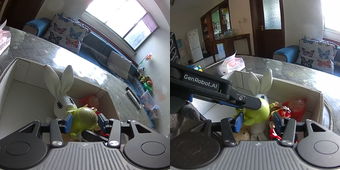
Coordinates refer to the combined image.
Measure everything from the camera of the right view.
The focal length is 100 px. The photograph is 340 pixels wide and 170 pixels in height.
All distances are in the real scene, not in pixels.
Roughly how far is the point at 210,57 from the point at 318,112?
4.123m

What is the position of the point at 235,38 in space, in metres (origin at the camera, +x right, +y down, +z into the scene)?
(-0.456, -1.088, 2.066)

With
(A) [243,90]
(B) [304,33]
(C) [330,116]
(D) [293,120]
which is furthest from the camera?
(B) [304,33]

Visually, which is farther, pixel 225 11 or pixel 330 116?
pixel 225 11

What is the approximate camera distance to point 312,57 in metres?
1.233

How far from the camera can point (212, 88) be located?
86 millimetres

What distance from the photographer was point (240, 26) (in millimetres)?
2320

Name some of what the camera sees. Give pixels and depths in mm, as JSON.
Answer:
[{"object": "red round doll", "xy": [296, 108], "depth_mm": 191}, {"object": "yellow plush", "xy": [242, 135], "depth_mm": 153}, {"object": "green toy", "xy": [258, 112], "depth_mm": 154}]

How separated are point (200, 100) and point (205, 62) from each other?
11.973 feet

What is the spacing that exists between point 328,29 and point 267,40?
1620 millimetres

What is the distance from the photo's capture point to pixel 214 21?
3.286 metres

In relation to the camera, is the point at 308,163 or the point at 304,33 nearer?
the point at 308,163

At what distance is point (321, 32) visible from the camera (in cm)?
126.9

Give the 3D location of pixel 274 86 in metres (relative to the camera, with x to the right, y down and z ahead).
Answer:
(0.052, 0.003, 0.260)

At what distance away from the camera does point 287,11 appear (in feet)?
4.695

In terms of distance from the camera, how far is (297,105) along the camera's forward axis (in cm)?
19.4

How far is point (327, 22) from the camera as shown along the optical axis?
146.1 cm

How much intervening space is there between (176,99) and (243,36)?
8.118 feet
